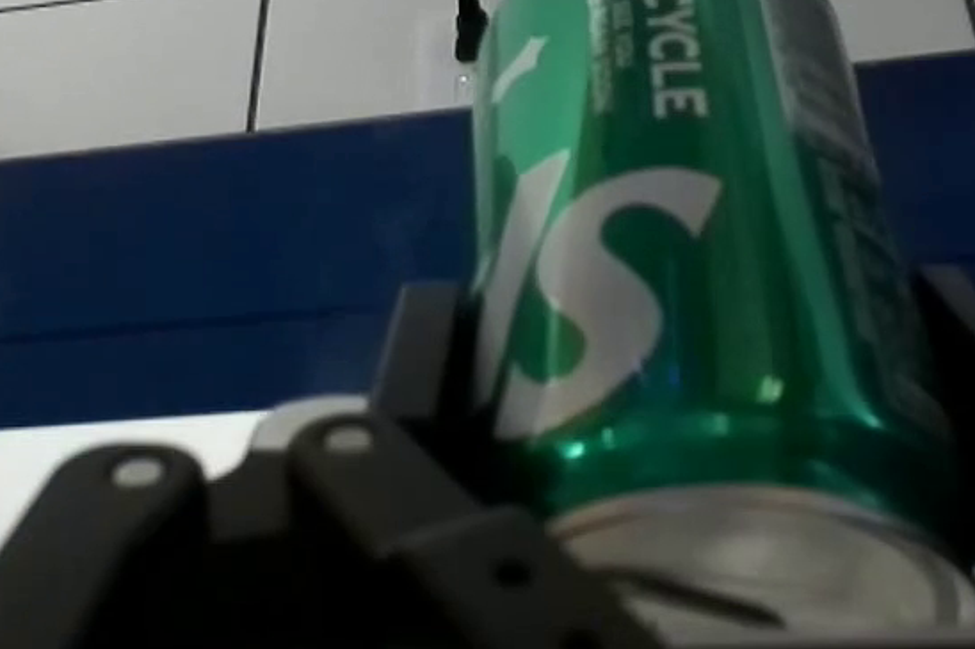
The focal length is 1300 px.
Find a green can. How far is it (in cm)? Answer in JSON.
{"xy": [703, 347], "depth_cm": 13.2}
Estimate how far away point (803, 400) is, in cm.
12.7
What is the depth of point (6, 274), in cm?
30.8
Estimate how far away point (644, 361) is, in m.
0.132
